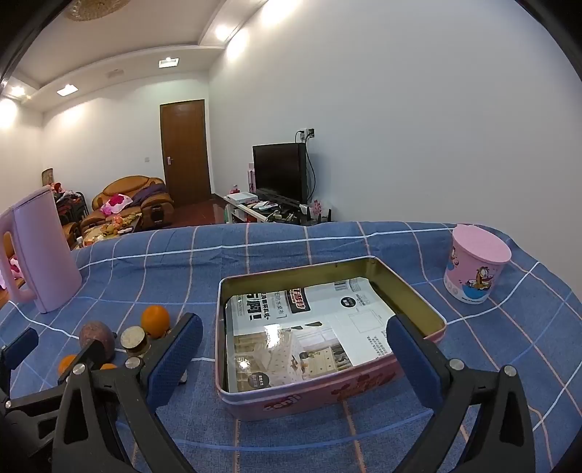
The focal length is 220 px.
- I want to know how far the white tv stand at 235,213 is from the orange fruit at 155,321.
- 213.7 cm
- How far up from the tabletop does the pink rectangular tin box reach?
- 4.4 cm
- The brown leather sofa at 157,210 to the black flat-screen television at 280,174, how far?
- 207.9 cm
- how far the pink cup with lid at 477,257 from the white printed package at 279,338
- 26.1 cm
